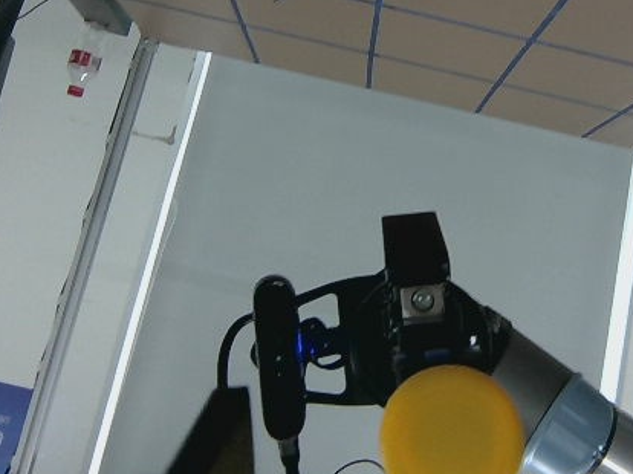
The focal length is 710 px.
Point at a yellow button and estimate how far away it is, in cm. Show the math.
Pixel: (450, 425)
Edges: (381, 438), (523, 438)
Apparent size = 523 - 381 = 142 px
Physical size ≈ 6.2 cm
Depth = focal length × physical size / apparent size = 710 × 6.2 / 142 = 31.0 cm
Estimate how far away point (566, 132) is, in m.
1.539
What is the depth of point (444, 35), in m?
1.131
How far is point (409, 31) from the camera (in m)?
1.147
